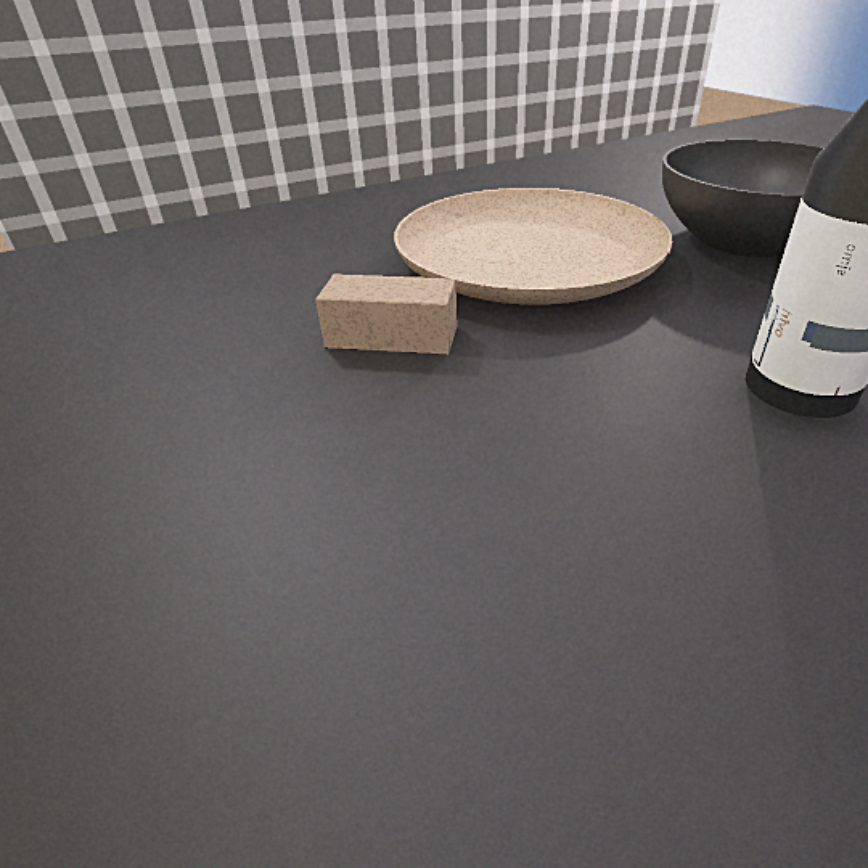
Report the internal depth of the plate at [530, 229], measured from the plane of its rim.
2.2 centimetres
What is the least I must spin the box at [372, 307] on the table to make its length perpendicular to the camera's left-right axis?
78°
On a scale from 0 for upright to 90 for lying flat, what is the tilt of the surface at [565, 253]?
90°
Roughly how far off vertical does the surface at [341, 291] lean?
89°
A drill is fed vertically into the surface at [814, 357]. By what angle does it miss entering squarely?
90°
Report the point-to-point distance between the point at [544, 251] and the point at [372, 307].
20.1 centimetres
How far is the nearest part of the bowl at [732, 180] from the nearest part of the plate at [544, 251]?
1.5 centimetres
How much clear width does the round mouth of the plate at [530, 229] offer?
21.9 centimetres
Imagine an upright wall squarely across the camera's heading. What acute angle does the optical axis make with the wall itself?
52°
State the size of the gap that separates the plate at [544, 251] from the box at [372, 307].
1.9 centimetres
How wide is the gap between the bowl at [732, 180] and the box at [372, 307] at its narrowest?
21.6 centimetres
